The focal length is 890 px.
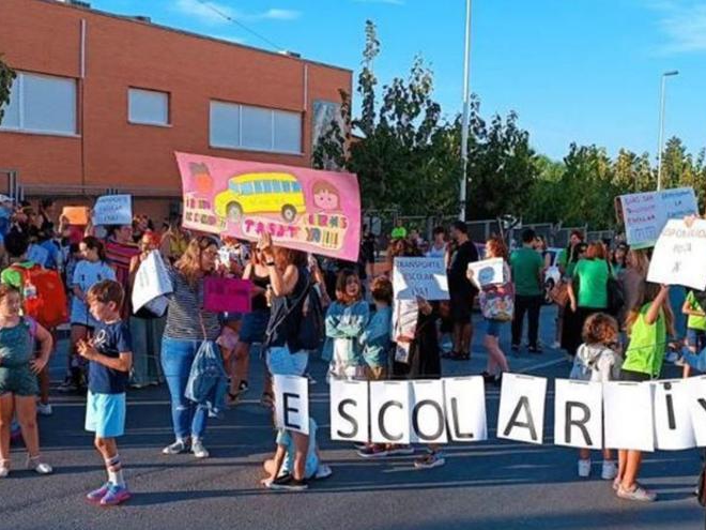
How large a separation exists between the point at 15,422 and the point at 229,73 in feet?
66.7

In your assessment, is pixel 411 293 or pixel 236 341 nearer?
pixel 411 293

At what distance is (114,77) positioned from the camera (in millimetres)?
22816

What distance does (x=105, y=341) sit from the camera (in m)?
6.03

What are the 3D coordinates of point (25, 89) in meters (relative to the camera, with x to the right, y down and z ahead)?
(-7.72, -4.13, 20.64)

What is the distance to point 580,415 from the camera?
550 cm

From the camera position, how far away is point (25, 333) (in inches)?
257

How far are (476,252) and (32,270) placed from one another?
6.21 meters

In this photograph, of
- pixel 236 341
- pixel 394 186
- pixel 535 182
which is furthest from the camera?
pixel 535 182

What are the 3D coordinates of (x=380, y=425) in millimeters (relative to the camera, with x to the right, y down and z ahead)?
(179, 1061, 5896)

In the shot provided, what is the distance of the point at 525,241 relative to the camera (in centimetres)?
1348

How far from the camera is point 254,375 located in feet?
35.1

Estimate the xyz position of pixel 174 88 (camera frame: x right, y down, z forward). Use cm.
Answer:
(-498, -493, 2467)

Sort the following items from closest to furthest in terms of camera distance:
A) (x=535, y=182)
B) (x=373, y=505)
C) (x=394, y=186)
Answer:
(x=373, y=505) < (x=394, y=186) < (x=535, y=182)

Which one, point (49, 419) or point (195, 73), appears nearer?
point (49, 419)

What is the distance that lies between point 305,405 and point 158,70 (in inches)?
780

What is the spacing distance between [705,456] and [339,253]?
267 centimetres

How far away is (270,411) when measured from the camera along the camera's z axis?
8.82m

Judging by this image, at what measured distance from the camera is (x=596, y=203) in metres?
38.0

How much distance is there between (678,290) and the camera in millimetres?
12909

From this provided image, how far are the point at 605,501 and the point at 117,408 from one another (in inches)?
138

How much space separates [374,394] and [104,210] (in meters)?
5.22

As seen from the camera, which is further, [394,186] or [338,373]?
[394,186]
